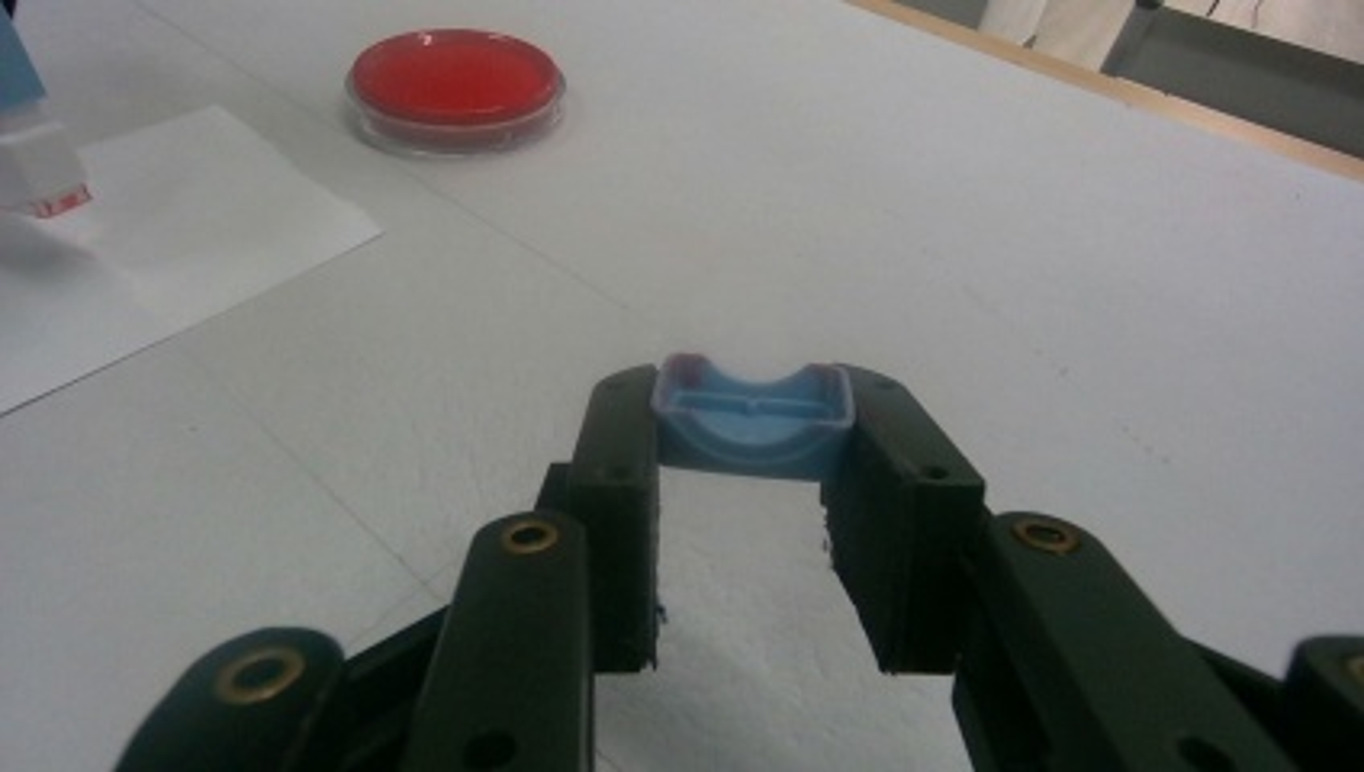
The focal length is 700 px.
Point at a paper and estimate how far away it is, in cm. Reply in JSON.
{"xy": [207, 223], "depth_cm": 21.0}
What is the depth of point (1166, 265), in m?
0.249
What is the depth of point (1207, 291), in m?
0.240
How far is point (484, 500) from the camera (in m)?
0.155
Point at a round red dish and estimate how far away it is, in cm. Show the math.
Location: (458, 88)
Edges: (352, 90), (561, 90)
Size in the image = 561 - 352 = 209 px
Physical size ≈ 7.4 cm
Distance = focal length · physical size / size in the image = 700 · 7.4 / 209 = 24.8 cm
